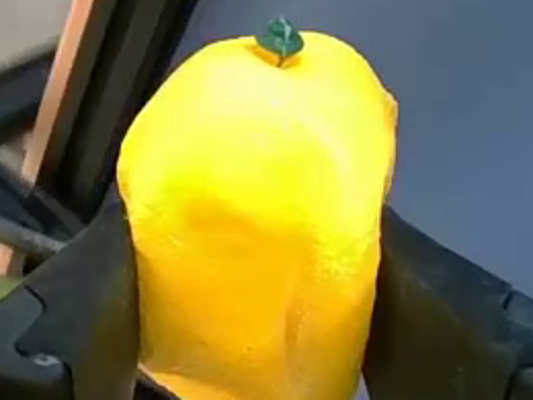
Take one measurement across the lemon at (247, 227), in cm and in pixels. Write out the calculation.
Physical size ≈ 3.3 cm
Opposite edges: (126, 210), (379, 247)
Size in pixels = √((379 - 126)² + (247 - 210)²) = 256 px
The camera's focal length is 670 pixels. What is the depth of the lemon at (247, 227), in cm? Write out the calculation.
Depth = focal length · physical size / size in pixels = 670 · 3.3 / 256 = 8.6 cm
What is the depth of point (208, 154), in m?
0.081
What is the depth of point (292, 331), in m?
0.085
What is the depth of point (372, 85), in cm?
9.0
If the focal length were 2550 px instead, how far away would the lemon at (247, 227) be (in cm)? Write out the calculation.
Depth = focal length · physical size / size in pixels = 2550 · 3.3 / 256 = 32.9 cm
